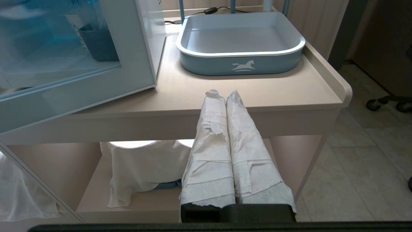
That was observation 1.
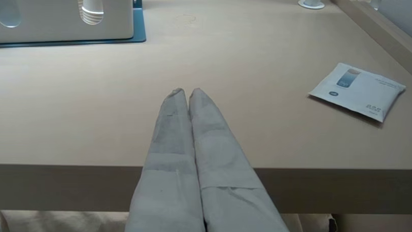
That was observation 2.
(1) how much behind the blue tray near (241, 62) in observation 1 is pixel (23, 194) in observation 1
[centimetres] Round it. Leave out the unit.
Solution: 27
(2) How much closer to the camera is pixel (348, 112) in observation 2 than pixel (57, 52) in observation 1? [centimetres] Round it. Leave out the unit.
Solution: 9
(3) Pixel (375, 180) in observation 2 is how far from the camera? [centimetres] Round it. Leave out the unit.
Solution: 42
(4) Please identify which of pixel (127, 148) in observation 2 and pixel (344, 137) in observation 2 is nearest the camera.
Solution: pixel (127, 148) in observation 2
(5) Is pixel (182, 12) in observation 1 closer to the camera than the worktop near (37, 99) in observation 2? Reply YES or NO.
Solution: NO
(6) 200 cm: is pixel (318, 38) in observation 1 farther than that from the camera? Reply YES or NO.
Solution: NO
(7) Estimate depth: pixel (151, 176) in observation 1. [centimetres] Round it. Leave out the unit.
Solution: 79
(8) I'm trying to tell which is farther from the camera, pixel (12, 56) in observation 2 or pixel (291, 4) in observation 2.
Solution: pixel (291, 4) in observation 2
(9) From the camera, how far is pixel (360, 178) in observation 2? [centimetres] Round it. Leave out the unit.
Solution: 41
